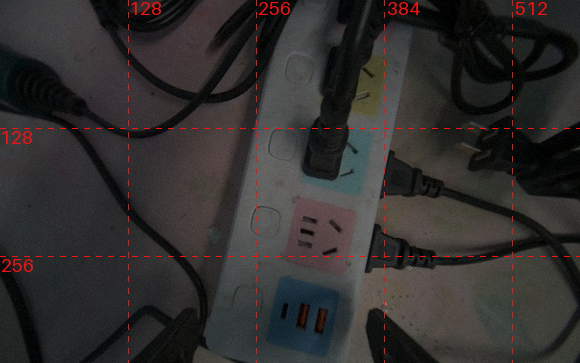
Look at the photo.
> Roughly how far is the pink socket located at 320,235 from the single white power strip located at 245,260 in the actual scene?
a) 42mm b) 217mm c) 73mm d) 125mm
a)
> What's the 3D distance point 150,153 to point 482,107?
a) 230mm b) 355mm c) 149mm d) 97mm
a)
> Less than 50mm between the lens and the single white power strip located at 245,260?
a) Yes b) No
b)
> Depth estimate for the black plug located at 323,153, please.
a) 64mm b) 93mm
b)
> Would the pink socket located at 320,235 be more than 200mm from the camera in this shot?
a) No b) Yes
a)
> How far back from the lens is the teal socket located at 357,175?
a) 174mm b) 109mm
b)
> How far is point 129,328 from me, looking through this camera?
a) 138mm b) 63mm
a)
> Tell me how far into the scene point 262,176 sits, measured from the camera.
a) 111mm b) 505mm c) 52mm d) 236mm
a)
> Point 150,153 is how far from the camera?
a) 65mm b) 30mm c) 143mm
c)
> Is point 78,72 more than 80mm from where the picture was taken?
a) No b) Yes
b)
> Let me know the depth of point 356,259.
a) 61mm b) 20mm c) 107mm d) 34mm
c)
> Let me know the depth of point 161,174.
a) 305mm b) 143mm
b)
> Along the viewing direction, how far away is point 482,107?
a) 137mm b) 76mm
a)
